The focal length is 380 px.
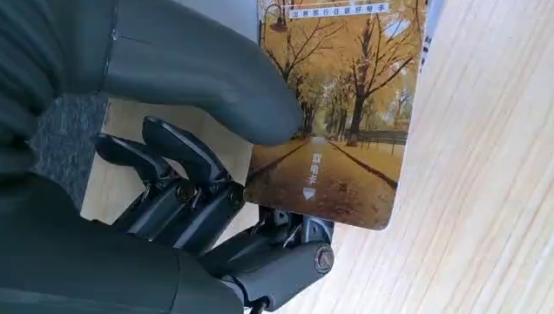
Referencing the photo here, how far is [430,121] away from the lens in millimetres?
174

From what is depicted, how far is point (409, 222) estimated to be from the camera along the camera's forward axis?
0.602 ft

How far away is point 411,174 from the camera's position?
0.179 m

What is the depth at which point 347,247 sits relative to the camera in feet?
0.607

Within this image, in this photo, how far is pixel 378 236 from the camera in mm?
185

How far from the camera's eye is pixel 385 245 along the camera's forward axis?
0.186 m
